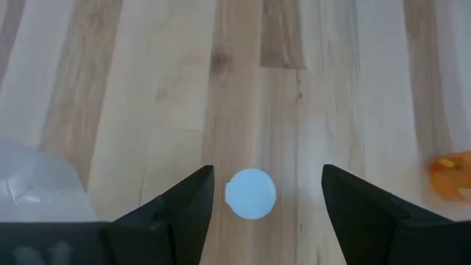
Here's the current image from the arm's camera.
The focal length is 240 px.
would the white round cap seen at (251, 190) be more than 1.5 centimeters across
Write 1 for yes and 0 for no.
1
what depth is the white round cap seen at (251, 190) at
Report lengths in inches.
5.0 inches
